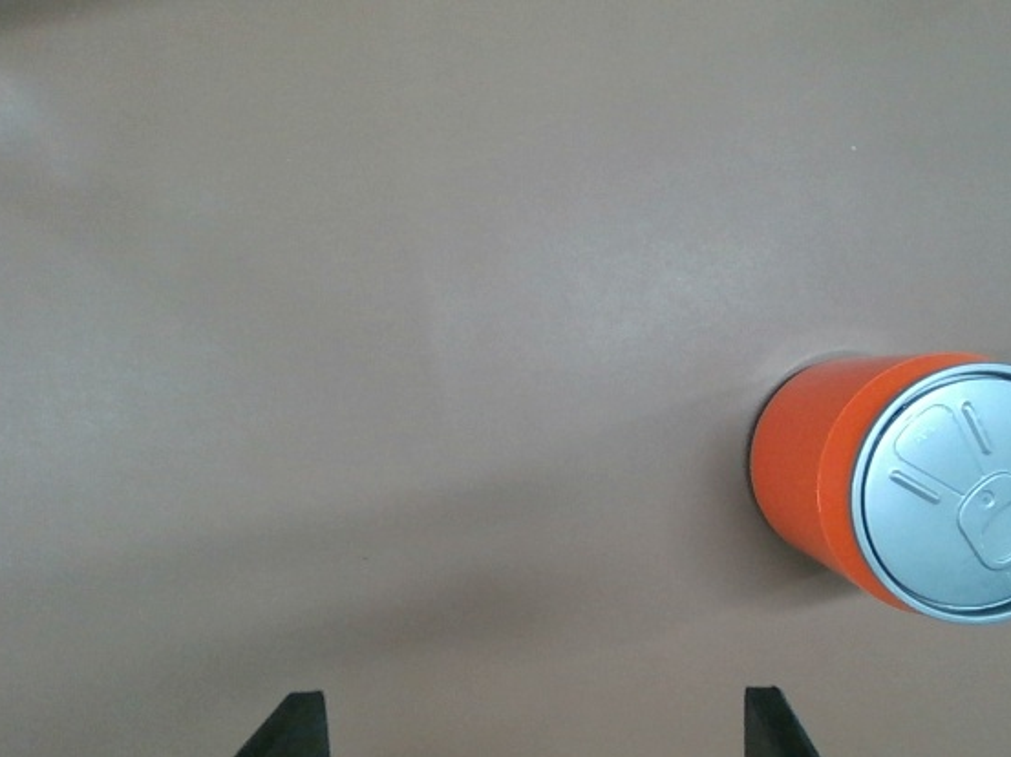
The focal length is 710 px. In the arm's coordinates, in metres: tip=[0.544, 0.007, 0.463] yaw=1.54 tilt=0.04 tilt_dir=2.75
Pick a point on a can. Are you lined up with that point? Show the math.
Can: pixel (942, 479)
Spot straight below the gripper: (559, 468)
Gap right in the image ≈ 0.242 m
Gap up in the image ≈ 0.012 m
Image right, in the arm's axes = (cos(yaw), sin(yaw)) = (cos(1.54), sin(1.54)) = (0.031, 1.000)
Image up, in the arm's axes = (-sin(yaw), cos(yaw)) = (-1.000, 0.031)
Move = gap right * image right + gap up * image up = 0.242 * (0.031, 1.000) + 0.012 * (-1.000, 0.031) = (-0.004, 0.242) m
Goal = tip + move = (0.544, 0.007) + (-0.004, 0.242) = (0.540, 0.249) m
Length of the move = sqrt((-0.004)^2 + 0.242^2) = 0.242 m
Lined up (within 0.02 m)? 0.242 >= 0.02, so no
